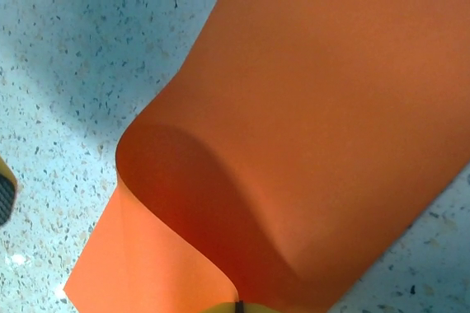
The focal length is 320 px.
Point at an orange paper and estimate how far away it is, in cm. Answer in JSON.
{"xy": [311, 123], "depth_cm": 10.0}
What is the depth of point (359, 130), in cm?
9.3
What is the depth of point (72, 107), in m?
0.151
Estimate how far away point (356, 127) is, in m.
0.094
